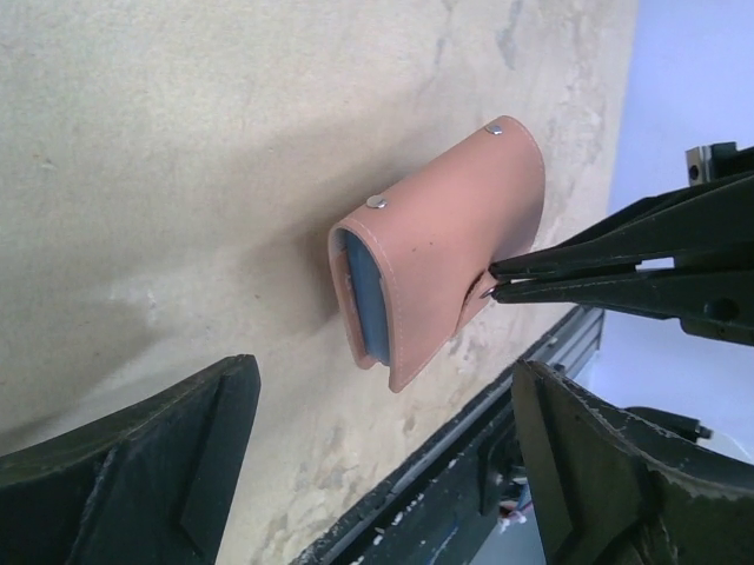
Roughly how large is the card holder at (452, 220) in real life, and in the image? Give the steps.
Real span ≈ 11.1 cm
Edge pixels: (347, 329), (533, 139)
Span in pixels = sqrt((533 - 347)^2 + (329 - 139)^2) = 266 px
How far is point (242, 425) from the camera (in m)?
0.134
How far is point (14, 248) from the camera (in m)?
0.119
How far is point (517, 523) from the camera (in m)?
0.532
